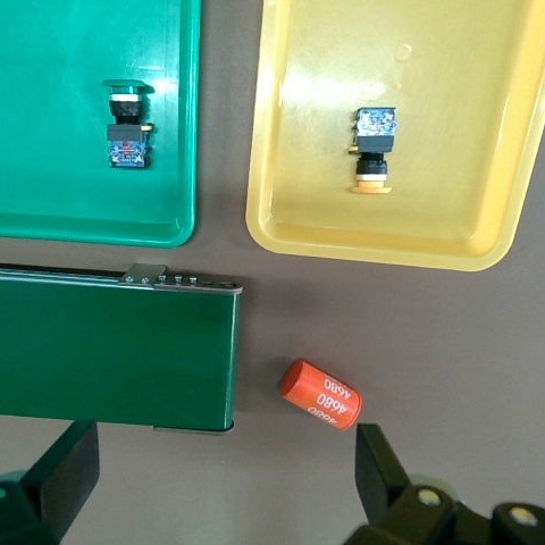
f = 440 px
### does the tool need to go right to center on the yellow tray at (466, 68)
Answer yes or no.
yes

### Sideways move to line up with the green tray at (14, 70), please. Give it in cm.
22.3 centimeters to the left

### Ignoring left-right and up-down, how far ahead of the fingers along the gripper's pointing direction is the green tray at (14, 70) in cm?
28.4 centimeters

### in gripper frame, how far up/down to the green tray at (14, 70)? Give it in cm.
22.4 centimeters up

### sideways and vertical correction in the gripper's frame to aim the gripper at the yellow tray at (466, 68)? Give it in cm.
20.6 centimeters to the right and 22.3 centimeters up

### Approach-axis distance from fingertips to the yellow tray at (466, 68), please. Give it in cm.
27.1 centimeters

